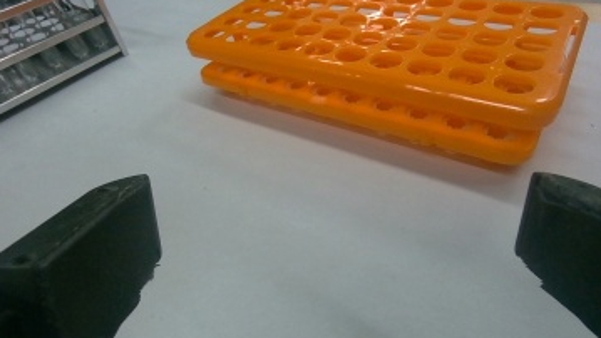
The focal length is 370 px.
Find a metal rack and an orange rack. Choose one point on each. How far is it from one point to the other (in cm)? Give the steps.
Metal rack: pixel (35, 34), depth ≈ 31.4 cm
Orange rack: pixel (436, 67), depth ≈ 19.9 cm
Gap across the image ≈ 31.5 cm
Depth gap = 31.4 − 19.9 = 11.5 cm
Distance = √(gap across the image² + depth gap²) = √(31.5² + 11.5²) = 33.5 cm
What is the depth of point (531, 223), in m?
0.075
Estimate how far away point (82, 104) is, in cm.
31.3
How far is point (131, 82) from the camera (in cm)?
33.1
